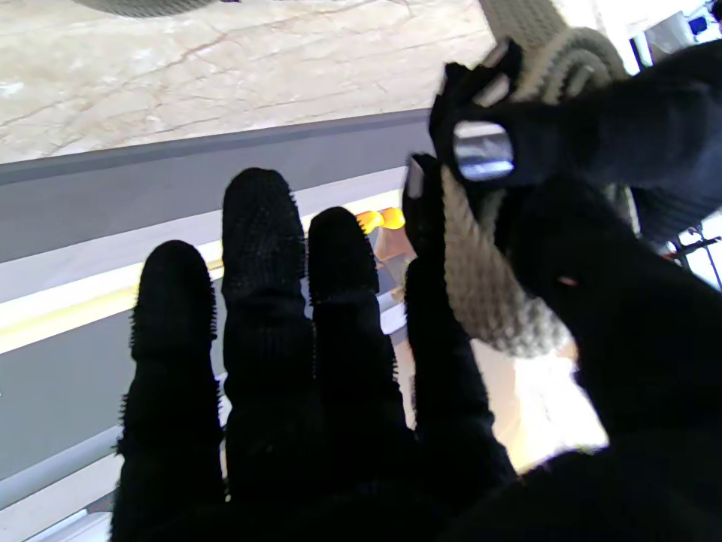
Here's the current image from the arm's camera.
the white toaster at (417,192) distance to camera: white toaster not visible
Distance (the spot at pixel (325,108), the belt at (484,293)): 443 millimetres
